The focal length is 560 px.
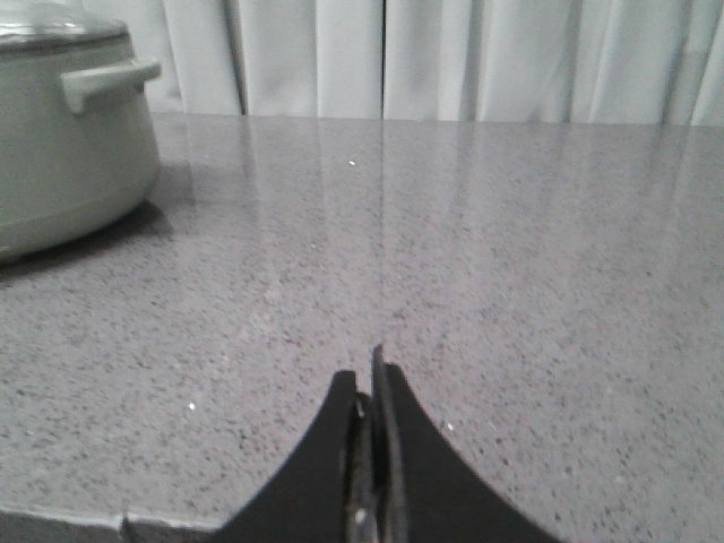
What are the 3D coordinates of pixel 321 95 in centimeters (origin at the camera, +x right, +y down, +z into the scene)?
(-5.0, -22.0, 75.6)

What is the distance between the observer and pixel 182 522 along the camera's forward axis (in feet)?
0.652

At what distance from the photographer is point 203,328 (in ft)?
1.012

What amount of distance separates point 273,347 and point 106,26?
0.876 ft

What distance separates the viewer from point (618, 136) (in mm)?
661

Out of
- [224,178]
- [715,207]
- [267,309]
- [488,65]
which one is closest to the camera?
[267,309]

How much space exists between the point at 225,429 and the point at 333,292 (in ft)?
0.401

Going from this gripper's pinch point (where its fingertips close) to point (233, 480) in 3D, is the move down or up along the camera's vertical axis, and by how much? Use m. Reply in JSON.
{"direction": "down", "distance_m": 0.053}

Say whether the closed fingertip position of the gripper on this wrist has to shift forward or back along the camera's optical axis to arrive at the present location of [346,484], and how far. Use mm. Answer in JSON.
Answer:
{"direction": "back", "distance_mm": 43}

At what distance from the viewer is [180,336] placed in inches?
11.89

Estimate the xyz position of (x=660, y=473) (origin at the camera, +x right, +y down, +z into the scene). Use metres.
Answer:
(0.116, 0.083, 0.216)

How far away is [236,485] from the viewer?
0.213m

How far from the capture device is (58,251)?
0.398 metres

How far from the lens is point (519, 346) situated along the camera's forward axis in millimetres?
290

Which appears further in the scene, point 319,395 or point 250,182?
point 250,182

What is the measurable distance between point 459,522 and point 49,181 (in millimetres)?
365

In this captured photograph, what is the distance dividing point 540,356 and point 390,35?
1.770 feet

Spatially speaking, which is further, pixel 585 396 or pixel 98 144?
pixel 98 144

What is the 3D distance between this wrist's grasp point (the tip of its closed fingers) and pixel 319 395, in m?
0.147

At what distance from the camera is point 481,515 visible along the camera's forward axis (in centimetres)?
6.5

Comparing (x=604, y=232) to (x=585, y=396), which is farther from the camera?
(x=604, y=232)

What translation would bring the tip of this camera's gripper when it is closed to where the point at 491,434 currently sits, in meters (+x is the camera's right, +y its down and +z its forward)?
(0.053, 0.042, 0.119)

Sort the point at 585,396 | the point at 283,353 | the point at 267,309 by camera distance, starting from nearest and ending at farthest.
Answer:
the point at 585,396 → the point at 283,353 → the point at 267,309

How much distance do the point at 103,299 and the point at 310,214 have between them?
0.176 metres

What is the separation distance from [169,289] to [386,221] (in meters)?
0.175

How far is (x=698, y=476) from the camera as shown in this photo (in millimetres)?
214

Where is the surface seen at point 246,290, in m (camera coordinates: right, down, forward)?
(-0.070, 0.020, 0.347)
